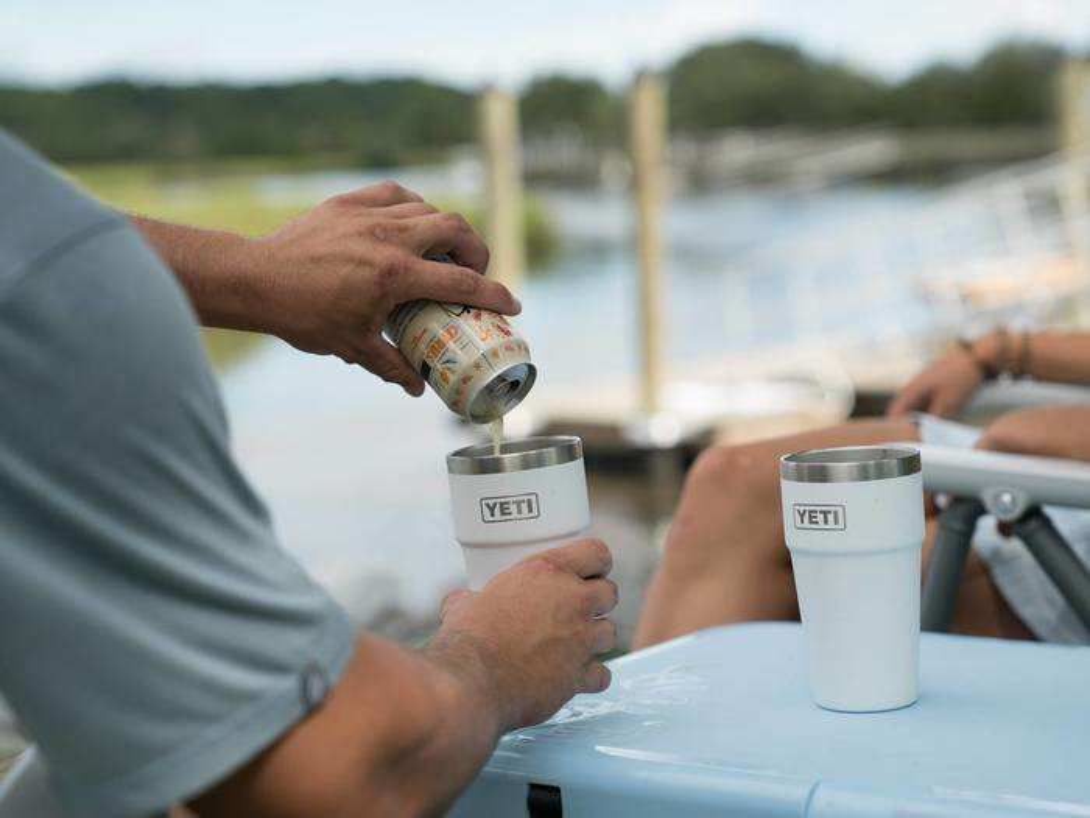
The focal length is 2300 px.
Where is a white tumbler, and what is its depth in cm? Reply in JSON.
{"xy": [855, 571], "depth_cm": 137.7}
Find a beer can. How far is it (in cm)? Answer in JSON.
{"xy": [464, 356], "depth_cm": 144.1}
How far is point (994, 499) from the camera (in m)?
1.678
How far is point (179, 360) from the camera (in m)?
1.163
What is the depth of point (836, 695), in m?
1.425
